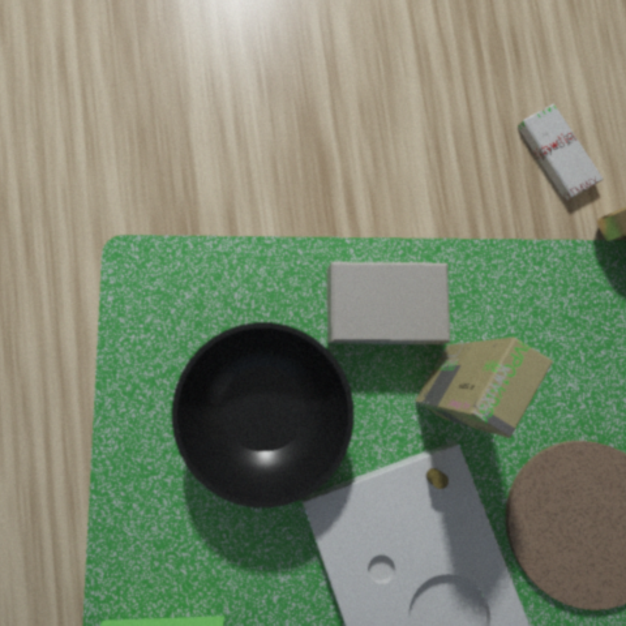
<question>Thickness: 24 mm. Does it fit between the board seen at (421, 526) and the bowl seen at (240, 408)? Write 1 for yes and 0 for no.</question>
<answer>0</answer>
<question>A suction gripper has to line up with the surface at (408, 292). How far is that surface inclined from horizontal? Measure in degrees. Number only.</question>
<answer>0</answer>
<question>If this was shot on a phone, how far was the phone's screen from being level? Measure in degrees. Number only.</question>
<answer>8</answer>
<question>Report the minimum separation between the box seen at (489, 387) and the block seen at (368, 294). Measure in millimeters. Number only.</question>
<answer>5</answer>
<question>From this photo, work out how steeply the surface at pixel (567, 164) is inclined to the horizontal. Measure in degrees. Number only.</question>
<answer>0</answer>
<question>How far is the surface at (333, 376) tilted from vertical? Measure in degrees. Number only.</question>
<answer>25</answer>
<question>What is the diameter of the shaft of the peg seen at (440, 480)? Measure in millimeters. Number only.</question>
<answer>9</answer>
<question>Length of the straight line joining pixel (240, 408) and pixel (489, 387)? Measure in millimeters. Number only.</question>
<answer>131</answer>
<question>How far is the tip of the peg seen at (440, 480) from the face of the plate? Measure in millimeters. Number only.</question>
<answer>10</answer>
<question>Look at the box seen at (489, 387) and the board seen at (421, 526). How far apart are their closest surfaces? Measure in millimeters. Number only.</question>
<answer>14</answer>
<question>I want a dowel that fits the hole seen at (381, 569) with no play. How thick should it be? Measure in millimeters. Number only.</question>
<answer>15</answer>
